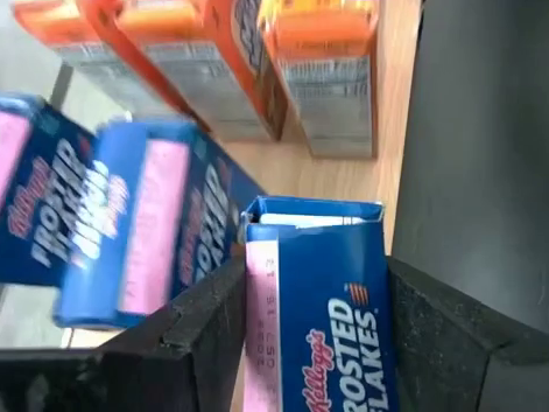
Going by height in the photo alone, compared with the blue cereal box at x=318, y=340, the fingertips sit higher.
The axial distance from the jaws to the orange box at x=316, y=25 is 4.4 cm.
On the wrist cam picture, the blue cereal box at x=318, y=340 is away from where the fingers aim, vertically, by 0.4 cm down.
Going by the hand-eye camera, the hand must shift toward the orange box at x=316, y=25 up.
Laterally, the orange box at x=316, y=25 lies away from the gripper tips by 0.2 cm right.
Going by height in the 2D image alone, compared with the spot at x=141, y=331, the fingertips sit higher.
